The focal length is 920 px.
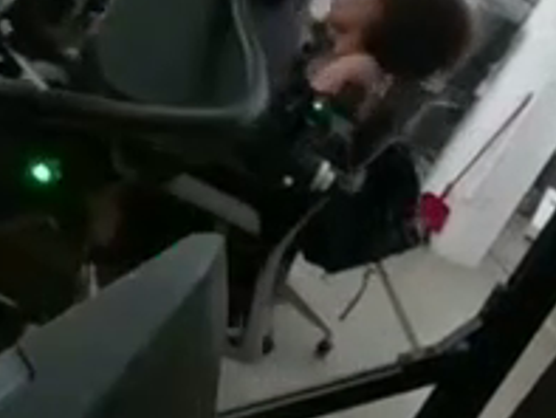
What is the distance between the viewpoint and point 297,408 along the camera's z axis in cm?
75.4

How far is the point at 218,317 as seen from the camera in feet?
0.33

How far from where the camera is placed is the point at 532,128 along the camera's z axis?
471.8cm

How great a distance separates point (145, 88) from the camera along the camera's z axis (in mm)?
286

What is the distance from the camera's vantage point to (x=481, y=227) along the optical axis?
4870 millimetres

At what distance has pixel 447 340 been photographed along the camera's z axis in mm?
768
